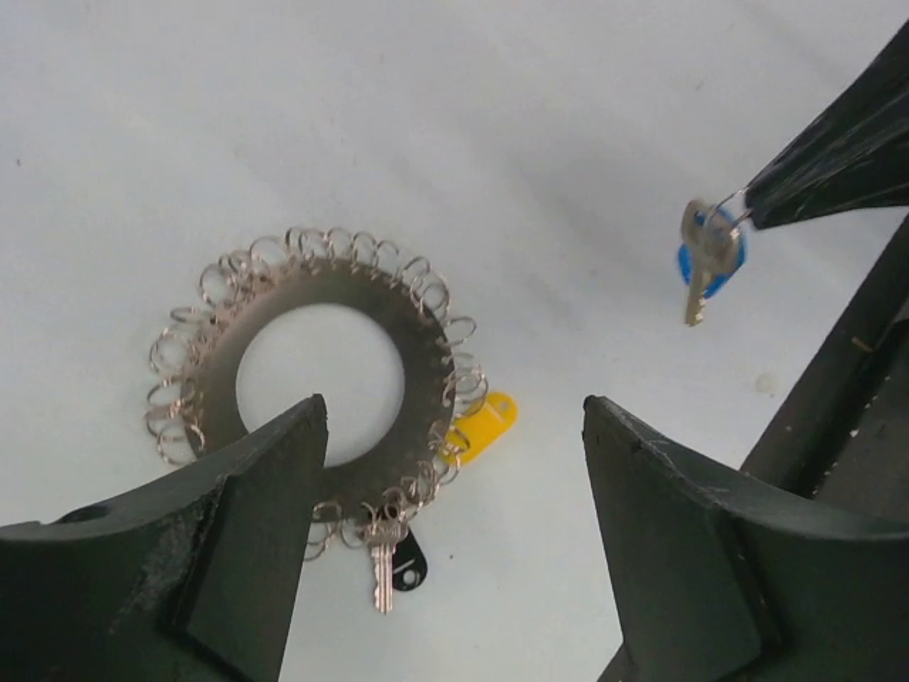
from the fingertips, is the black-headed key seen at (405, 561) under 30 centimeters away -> yep
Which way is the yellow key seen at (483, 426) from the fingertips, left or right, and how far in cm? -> right: 1.5 centimeters
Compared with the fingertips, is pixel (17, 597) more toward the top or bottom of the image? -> bottom
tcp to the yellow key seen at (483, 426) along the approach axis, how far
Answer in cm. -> 7.2 centimeters
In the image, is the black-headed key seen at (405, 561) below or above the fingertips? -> below
